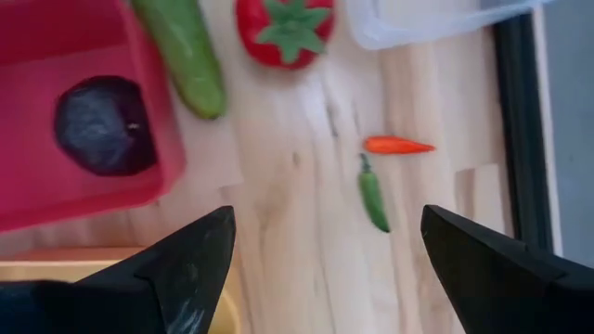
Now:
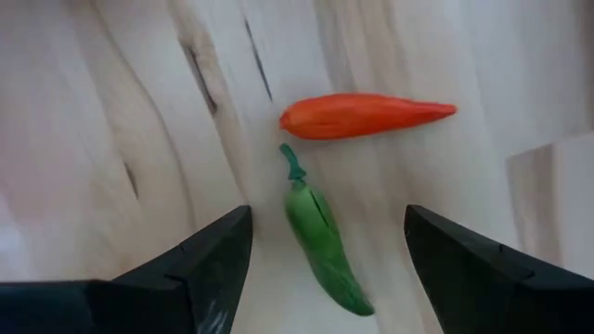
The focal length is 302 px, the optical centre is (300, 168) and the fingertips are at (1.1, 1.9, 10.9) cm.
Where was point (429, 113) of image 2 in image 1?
[423, 149]
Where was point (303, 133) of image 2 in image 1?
[370, 149]
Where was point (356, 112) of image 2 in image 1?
[393, 144]
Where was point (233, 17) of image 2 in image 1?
[348, 100]
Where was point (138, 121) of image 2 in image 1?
[303, 136]
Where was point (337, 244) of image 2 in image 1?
[380, 197]
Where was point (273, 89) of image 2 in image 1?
[359, 130]
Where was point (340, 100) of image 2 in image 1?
[387, 138]
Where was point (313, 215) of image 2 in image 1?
[372, 183]
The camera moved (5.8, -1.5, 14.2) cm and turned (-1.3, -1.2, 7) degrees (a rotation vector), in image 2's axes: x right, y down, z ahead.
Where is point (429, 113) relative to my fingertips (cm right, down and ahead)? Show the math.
In image 1: (423, 149)
Lens distortion: small, but the point shifts too little to triangulate reliably
Depth ≈ 10.1 cm
Right of the camera = (x - centre x) × depth / focal length = (429 - 300) × 10.1 / 302 = 4.3 cm
Down from the camera = (y - centre y) × depth / focal length = (113 - 168) × 10.1 / 302 = -1.8 cm
From the fingertips = (right, down, depth) - fingertips = (4.3, -1.8, 10.1) - (1.1, 1.9, 10.9) = (3.2, -3.7, -0.8) cm
Between the fingers? no
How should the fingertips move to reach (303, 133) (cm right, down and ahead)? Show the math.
In image 1: (370, 149)
Lens distortion: small
With the camera's turn undone = (370, 149) rotated by (1.3, 1.2, -7) degrees = (374, 133)
Shift in x = 374 - 303 = 71 px
Pixels from centre = 374 - 300 = 74 px
Depth = (focal length × move right - pixels from centre × move ahead) / shift = (302 × 5.8 - 74 × 14.2) / 71 = (1751.6 - 1050.8) / 71 = 700.8 / 71 = 9.9 cm
Right of the camera = (x - centre x) × depth / focal length = (303 - 300) × 9.9 / 302 = 0.1 cm
Down from the camera = (y - centre y) × depth / focal length = (133 - 168) × 9.9 / 302 = -1.1 cm
From the fingertips = (right, down, depth) - fingertips = (0.1, -1.1, 9.9) - (1.1, 1.9, 10.9) = (-1.0, -3.0, -1.0) cm
Between the fingers? no
